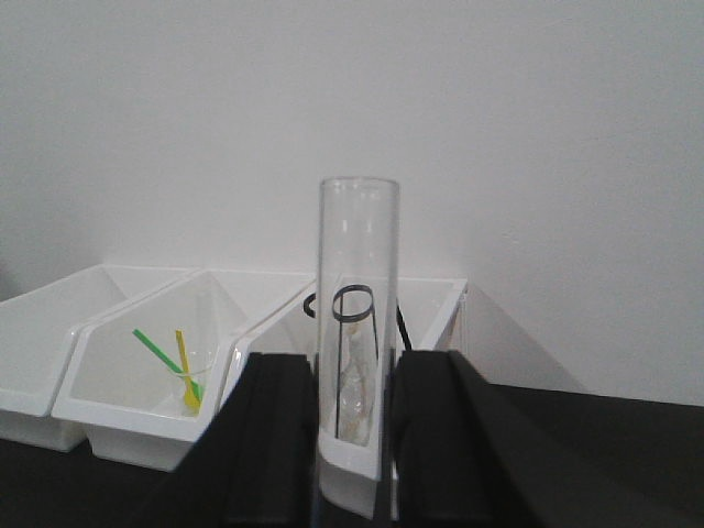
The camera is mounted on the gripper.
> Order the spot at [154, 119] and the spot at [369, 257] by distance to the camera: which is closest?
spot at [369, 257]
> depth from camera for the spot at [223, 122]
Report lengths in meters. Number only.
0.602
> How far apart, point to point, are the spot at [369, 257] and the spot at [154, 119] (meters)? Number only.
0.585
